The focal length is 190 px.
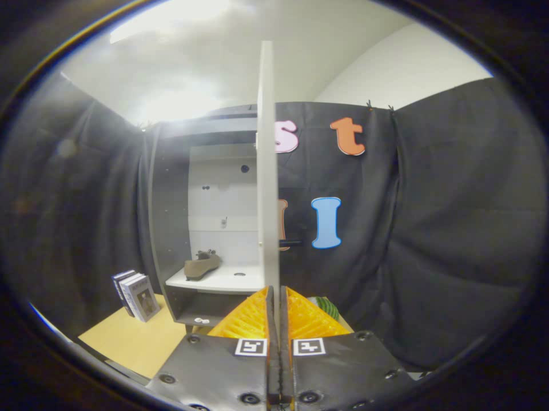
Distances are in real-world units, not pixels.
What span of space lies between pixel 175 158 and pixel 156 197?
0.22m

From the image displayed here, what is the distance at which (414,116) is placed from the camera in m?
0.75

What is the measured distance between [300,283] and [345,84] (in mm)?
2253

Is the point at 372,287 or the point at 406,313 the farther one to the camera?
the point at 372,287

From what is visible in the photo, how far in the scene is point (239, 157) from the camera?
0.83 m

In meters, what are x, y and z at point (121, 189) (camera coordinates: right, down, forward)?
(-0.943, -0.128, 0.866)

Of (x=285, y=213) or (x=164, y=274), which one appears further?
(x=285, y=213)

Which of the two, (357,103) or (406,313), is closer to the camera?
(406,313)

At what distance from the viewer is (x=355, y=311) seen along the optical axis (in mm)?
1034

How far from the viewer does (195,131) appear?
0.56 m

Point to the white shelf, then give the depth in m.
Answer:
(220, 281), 0.568 m

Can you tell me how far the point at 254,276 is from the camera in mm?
624

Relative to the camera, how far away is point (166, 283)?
20.02 inches

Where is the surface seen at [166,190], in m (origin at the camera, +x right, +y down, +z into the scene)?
(-0.387, -0.066, 0.590)

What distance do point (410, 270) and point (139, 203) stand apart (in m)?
1.68

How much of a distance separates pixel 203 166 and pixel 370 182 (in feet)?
2.91

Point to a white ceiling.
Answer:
(305, 49)

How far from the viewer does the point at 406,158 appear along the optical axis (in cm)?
86.3

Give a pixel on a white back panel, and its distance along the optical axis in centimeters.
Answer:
(212, 210), 80.4 centimeters

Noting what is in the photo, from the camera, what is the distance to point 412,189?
82.8cm

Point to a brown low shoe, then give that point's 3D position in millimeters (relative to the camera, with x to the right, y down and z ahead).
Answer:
[201,265], at (-261, 243, 598)
